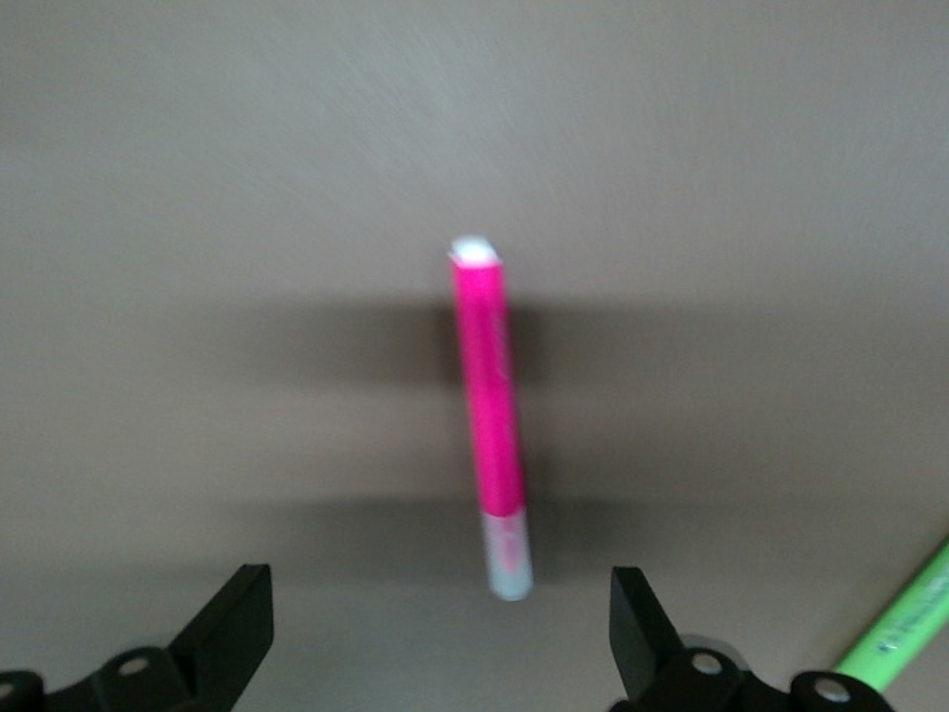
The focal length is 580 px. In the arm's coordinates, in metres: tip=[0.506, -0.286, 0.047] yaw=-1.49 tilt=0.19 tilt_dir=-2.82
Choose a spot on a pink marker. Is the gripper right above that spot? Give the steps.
Pink marker: at (479, 304)
Going straight down, the gripper lands at: (444, 487)
Gap right in the image ≈ 0.014 m
Gap up in the image ≈ 0.072 m
Image right, in the arm's axes = (cos(yaw), sin(yaw)) = (cos(-1.49), sin(-1.49)) = (0.081, -0.997)
Image up, in the arm's axes = (-sin(yaw), cos(yaw)) = (0.997, 0.081)
Move = gap right × image right + gap up × image up = 0.014 × (0.081, -0.997) + 0.072 × (0.997, 0.081) = (0.073, -0.008) m
Goal = tip + move = (0.506, -0.286) + (0.073, -0.008) = (0.579, -0.294) m
Length of the move = √(0.073² + (-0.008)²) = 0.073 m
Lined up (within 0.02 m)? 0.073 ≥ 0.02, so no
